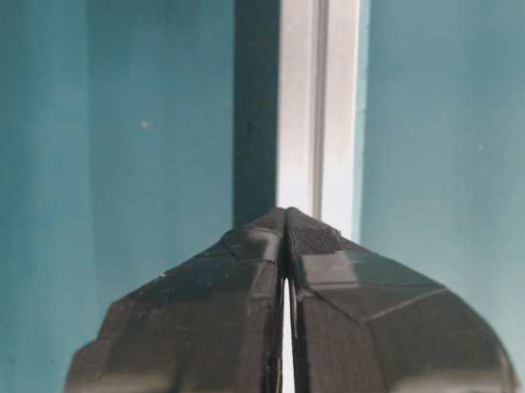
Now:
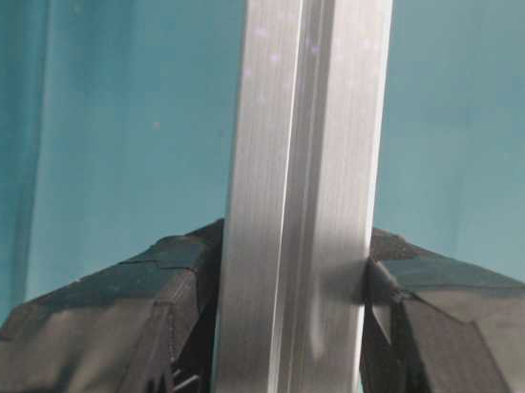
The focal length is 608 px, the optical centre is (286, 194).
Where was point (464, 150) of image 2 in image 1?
out of view
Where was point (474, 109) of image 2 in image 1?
out of view
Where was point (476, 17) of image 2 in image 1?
out of view
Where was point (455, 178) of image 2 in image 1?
out of view
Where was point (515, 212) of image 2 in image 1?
out of view
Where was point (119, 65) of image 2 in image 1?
[40, 0]
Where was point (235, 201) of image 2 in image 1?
moved
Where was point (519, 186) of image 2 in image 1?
out of view
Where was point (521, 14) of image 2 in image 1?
out of view
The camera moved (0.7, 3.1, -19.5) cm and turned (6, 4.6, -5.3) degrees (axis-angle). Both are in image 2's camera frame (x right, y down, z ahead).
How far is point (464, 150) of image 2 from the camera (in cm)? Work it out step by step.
Same point in image 1: out of view, so can't triangulate
Estimated depth ≈ 47.1 cm
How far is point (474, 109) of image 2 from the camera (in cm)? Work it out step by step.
Same point in image 1: out of view, so can't triangulate
Estimated depth ≈ 47.1 cm
